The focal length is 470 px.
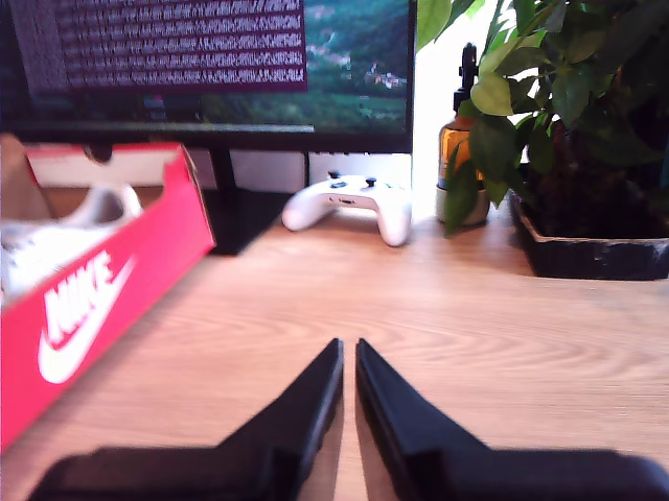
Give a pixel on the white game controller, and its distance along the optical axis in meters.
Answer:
(350, 201), 0.539 meters

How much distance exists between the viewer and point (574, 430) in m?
0.284

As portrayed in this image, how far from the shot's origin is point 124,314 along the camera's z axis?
0.385 meters

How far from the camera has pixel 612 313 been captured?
0.381 meters

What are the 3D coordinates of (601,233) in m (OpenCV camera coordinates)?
(0.254, -0.017, 0.467)

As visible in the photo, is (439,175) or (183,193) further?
(439,175)

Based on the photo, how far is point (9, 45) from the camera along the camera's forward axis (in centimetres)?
53.3

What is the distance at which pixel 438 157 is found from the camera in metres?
0.535

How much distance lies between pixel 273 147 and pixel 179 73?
12.1 centimetres

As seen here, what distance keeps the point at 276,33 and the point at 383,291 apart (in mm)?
256

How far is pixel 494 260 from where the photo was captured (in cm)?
47.1

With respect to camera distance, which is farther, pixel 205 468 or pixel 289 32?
pixel 289 32

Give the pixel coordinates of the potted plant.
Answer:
(566, 115)

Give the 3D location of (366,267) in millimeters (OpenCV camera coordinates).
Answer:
(25, 17, 473)

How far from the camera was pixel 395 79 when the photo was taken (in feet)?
1.382

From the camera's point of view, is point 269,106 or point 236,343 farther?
point 269,106

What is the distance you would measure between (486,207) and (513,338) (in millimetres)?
214

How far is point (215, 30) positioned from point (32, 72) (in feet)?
0.797

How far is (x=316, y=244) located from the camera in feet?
1.736
